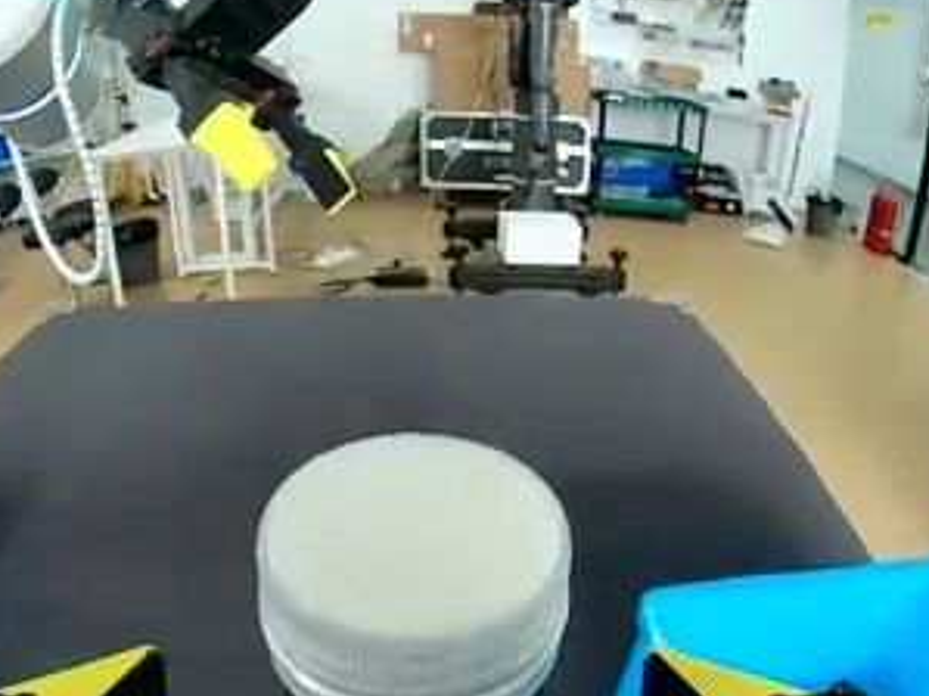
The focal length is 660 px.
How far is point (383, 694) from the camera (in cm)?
7.1
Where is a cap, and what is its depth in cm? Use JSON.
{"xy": [411, 551], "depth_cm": 7.9}
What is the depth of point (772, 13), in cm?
337.2
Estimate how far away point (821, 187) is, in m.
4.054
